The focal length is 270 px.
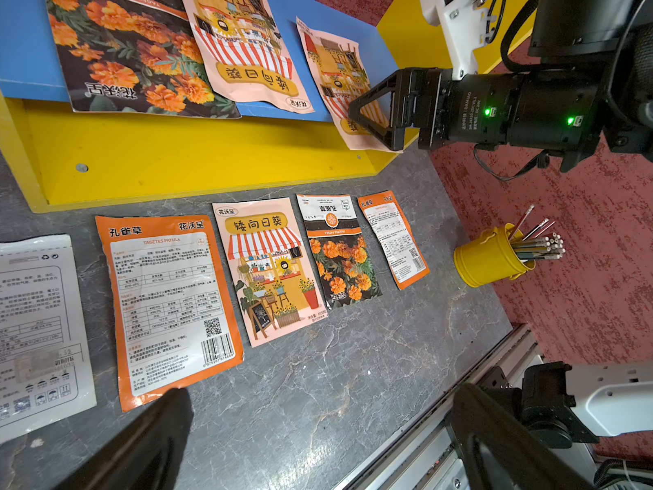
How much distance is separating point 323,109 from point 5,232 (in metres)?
0.312

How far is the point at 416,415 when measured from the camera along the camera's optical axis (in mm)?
401

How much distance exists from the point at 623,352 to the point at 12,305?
93.1 centimetres

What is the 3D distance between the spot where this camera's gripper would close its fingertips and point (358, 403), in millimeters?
299

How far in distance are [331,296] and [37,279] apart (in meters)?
0.304

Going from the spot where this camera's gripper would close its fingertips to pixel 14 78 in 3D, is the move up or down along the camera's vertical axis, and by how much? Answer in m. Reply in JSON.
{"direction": "up", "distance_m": 0.139}

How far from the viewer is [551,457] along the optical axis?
64 millimetres

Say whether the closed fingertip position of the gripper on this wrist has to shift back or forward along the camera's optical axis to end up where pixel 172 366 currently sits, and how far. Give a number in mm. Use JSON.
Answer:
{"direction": "forward", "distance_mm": 164}

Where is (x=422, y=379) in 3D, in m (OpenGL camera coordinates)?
(0.148, -0.196, -0.432)

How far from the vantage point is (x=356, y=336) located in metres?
0.394

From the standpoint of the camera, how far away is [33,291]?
22.6 centimetres

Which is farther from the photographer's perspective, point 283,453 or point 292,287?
point 292,287

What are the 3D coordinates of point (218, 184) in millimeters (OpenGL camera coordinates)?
(-140, 74, -354)

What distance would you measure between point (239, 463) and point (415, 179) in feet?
1.975

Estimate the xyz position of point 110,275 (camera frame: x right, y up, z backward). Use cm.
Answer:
(-20.7, -2.7, -26.0)

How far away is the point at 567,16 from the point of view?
188 mm

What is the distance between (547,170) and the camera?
615 millimetres

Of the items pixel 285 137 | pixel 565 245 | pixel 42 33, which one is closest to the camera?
pixel 42 33

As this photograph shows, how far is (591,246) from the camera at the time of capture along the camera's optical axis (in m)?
0.578

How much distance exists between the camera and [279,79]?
0.280 m

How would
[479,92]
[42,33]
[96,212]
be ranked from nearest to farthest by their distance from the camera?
[42,33] < [479,92] < [96,212]

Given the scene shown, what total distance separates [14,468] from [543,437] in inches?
21.01

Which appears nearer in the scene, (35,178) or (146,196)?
(35,178)

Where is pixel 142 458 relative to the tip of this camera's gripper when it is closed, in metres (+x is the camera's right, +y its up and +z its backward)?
(-0.046, -0.002, 0.024)

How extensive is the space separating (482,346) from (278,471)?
0.451m

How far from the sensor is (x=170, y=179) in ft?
1.051

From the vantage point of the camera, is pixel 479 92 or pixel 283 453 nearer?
pixel 479 92
